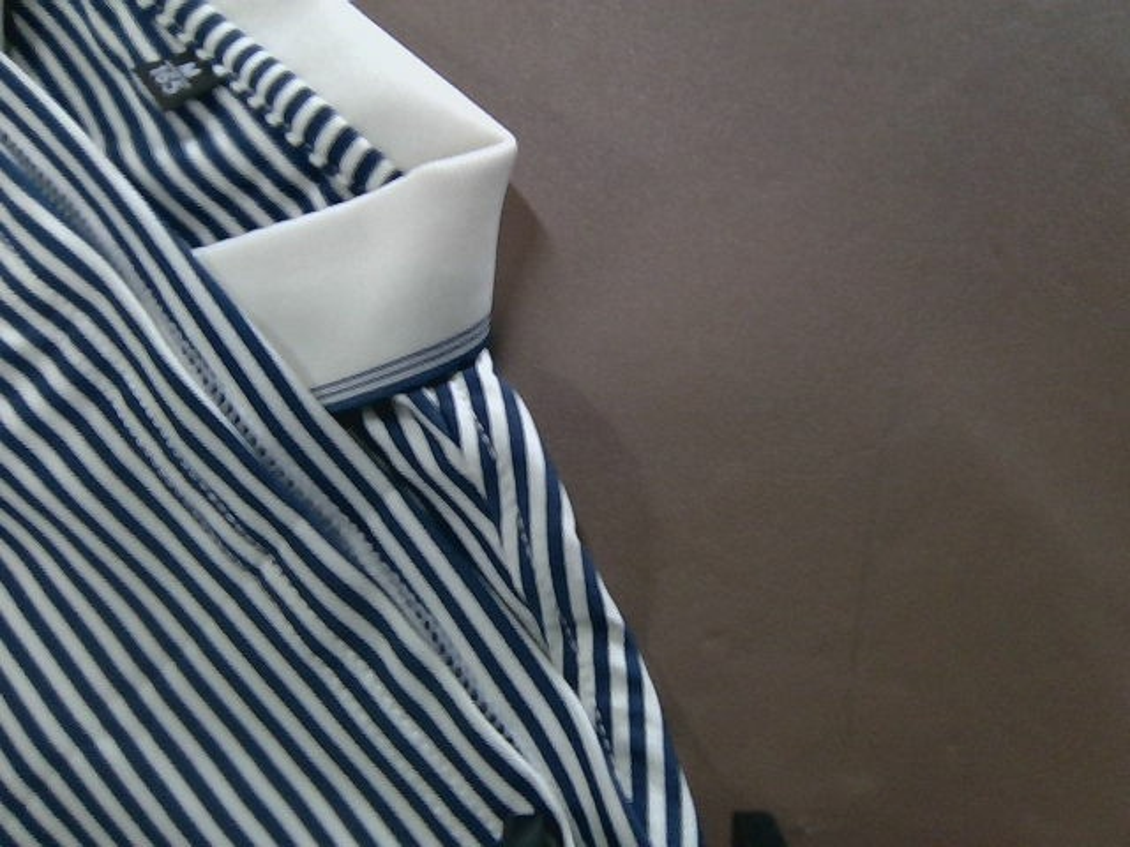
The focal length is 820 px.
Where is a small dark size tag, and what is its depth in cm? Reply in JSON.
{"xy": [179, 78], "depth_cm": 17.6}
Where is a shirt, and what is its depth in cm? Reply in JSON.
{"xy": [308, 609], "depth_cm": 16.1}
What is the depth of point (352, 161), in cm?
16.6
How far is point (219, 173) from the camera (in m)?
0.172
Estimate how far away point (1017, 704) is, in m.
0.145
